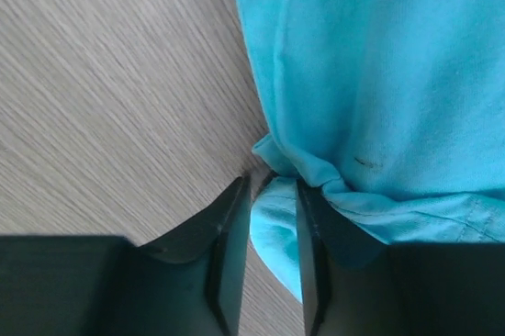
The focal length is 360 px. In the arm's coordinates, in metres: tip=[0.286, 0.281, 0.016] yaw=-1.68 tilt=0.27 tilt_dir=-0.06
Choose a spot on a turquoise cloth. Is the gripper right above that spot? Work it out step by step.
Turquoise cloth: at (408, 43)
Spot straight below the gripper: (271, 185)
Offset right in the picture ≈ 0.040 m
Offset up in the picture ≈ 0.065 m
Picture right, in the arm's axes = (cos(yaw), sin(yaw)) = (cos(-1.68), sin(-1.68)) = (-0.109, -0.994)
Picture up, in the arm's axes = (-sin(yaw), cos(yaw)) = (0.994, -0.109)
Move = offset right × picture right + offset up × picture up = 0.040 × (-0.109, -0.994) + 0.065 × (0.994, -0.109) = (0.060, -0.047) m
Goal = tip + move = (0.286, 0.281) + (0.060, -0.047) = (0.346, 0.234) m
Length of the move = √(0.060² + (-0.047)²) = 0.076 m
Lined up (within 0.02 m)? 0.076 ≥ 0.02, so no
